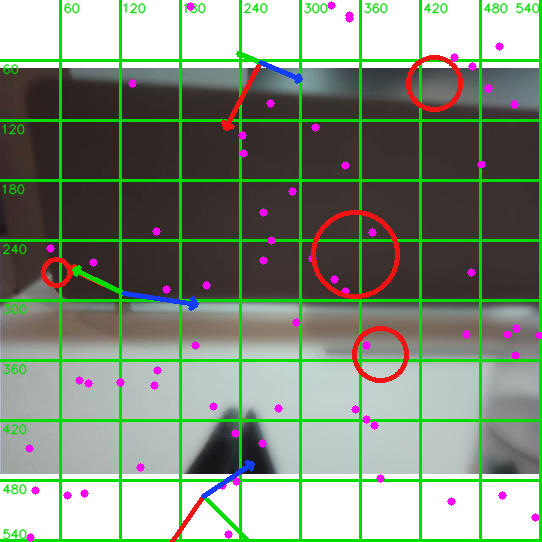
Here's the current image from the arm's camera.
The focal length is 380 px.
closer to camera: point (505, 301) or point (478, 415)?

Point (478, 415)

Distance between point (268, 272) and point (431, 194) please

28.0 centimetres

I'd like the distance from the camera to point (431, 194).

59.1 centimetres

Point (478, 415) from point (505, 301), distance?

32.6 centimetres

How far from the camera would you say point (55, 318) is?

60.8 centimetres

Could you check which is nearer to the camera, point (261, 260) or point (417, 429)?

Point (417, 429)

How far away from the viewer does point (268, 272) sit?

62.4 centimetres

